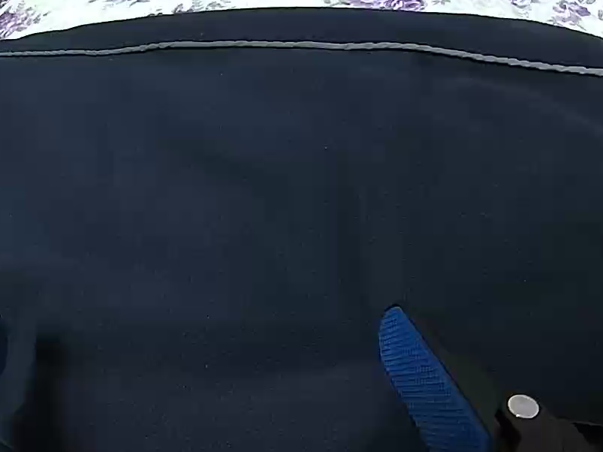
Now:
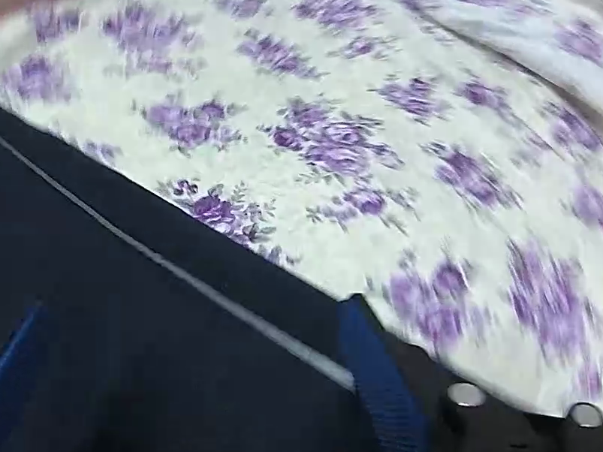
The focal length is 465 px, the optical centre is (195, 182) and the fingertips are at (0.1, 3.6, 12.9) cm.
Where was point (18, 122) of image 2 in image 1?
[3, 41]
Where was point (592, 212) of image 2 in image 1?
out of view
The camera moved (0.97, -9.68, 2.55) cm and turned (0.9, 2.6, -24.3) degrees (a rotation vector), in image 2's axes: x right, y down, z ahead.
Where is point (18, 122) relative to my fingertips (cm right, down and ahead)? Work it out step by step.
Same point in image 1: (3, 41)
Lens distortion: too large to triangulate
Depth ≈ 24.2 cm
Right of the camera ≈ -9.8 cm
Down from the camera ≈ -3.4 cm
Offset = (right, down, depth) − fingertips = (-9.8, -3.4, 24.2) − (0.1, 3.6, 12.9) = (-9.9, -7.0, 11.3) cm
Would closing now pinch that exact spot? no
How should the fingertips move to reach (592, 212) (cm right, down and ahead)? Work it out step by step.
Same point in image 1: out of view, so can't triangulate
Depth ≈ 20.9 cm
Right of the camera ≈ 24.7 cm
Down from the camera ≈ 1.8 cm
Offset = (right, down, depth) − fingertips = (24.7, 1.8, 20.9) − (0.1, 3.6, 12.9) = (24.6, -1.8, 8.0) cm
Would closing now pinch that exact spot? no
